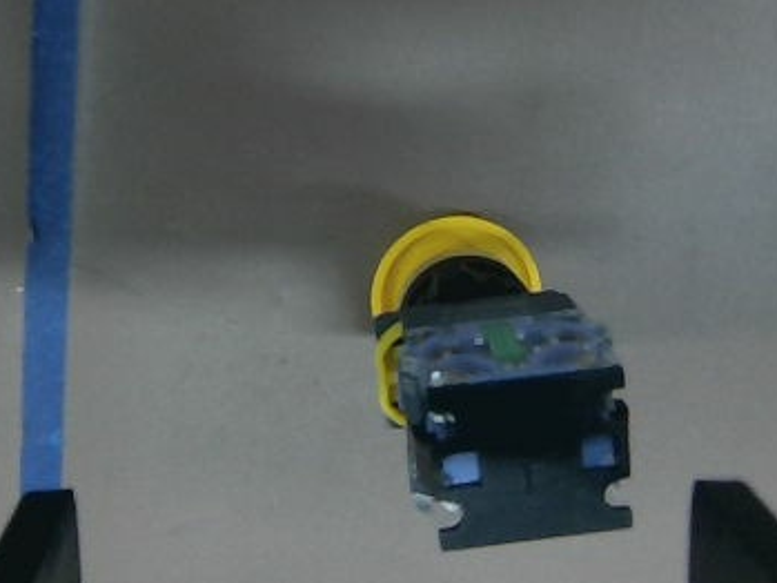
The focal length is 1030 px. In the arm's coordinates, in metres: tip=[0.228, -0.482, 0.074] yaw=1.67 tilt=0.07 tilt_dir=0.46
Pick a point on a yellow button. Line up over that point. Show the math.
Yellow button: pixel (502, 383)
Going straight down, the gripper lands at: (343, 320)
Error right in the image ≈ 0.022 m
Error up in the image ≈ 0.015 m (as if seen from straight overhead; perspective puts the point's pixel below the landing spot)
Image right, in the arm's axes = (cos(yaw), sin(yaw)) = (cos(1.67), sin(1.67)) = (-0.099, 0.995)
Image up, in the arm's axes = (-sin(yaw), cos(yaw)) = (-0.995, -0.099)
Move = error right × image right + error up × image up = 0.022 × (-0.099, 0.995) + 0.015 × (-0.995, -0.099) = (-0.017, 0.020) m
Target = tip + move = (0.228, -0.482) + (-0.017, 0.020) = (0.211, -0.462) m
Length of the move = √((-0.017)² + 0.020²) = 0.026 m
Lined up before the move (within 0.02 m)? 0.026 ≥ 0.02, so no
